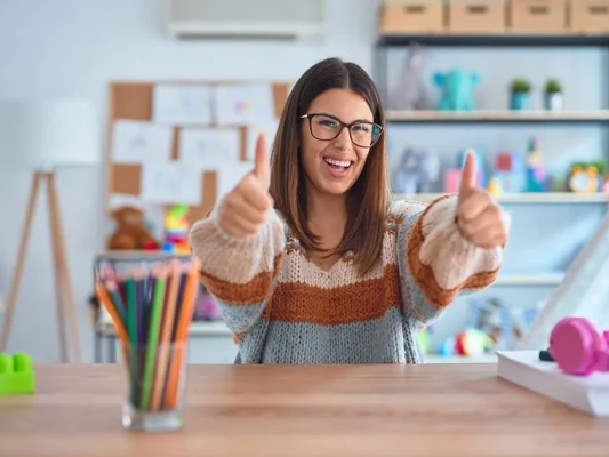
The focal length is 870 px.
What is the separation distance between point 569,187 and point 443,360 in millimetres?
1020

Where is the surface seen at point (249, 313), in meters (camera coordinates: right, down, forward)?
(-0.09, 0.15, 1.50)

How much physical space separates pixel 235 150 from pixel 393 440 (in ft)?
11.5

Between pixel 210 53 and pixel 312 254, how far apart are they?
9.16 feet

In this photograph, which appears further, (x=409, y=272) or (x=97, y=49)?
(x=97, y=49)

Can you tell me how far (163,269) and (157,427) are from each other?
0.16m

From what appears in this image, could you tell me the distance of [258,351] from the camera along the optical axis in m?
1.61

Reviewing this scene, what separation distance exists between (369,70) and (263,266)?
294 centimetres

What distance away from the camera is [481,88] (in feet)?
14.0

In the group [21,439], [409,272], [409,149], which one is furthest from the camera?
[409,149]

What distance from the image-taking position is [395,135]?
425cm

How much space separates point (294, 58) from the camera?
4.27 m

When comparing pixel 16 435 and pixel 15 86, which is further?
pixel 15 86

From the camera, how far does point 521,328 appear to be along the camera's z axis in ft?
13.3

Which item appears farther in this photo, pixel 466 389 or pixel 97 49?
pixel 97 49

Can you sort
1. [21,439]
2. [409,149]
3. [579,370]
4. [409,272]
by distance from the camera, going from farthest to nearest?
[409,149] → [409,272] → [579,370] → [21,439]

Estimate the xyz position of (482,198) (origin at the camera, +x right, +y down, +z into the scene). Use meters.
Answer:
(0.25, -0.04, 1.21)

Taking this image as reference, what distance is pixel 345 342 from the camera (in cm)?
159

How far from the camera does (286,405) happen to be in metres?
1.01

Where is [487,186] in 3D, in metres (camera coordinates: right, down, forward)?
(0.88, -0.20, 4.17)

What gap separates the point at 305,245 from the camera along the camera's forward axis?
167cm

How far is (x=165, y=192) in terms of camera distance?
168 inches

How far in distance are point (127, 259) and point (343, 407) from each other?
10.8 feet
